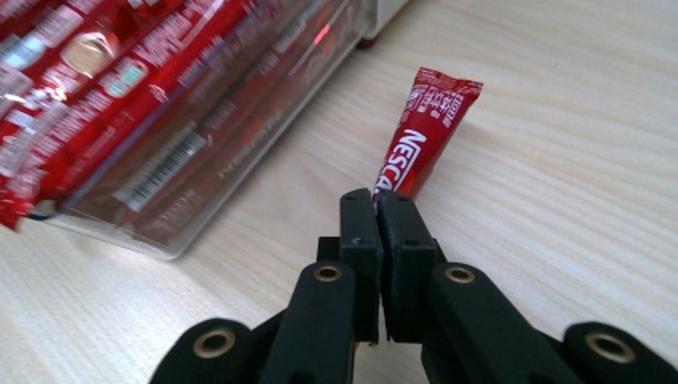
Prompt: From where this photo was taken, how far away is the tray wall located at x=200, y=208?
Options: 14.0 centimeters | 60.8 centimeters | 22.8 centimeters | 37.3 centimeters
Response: 14.0 centimeters

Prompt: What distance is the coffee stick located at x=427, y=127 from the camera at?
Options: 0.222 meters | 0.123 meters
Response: 0.123 meters

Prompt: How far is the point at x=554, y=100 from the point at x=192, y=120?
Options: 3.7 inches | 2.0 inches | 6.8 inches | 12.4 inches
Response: 6.8 inches

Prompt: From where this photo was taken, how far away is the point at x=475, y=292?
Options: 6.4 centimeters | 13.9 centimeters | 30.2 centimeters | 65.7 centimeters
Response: 6.4 centimeters

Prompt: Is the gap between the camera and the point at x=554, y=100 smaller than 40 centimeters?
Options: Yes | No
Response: Yes

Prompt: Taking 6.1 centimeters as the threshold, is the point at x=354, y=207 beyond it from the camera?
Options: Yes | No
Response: Yes

